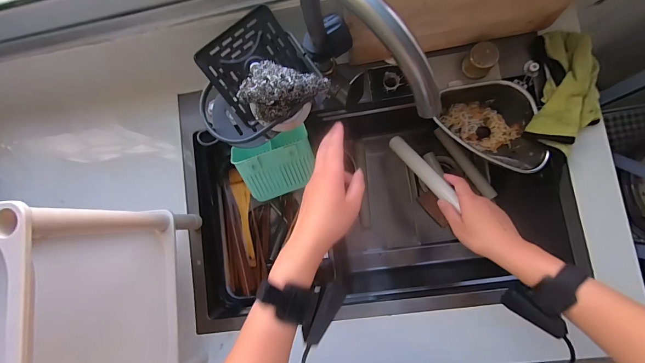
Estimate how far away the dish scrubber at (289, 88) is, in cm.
40.7
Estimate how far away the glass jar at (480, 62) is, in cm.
52.7
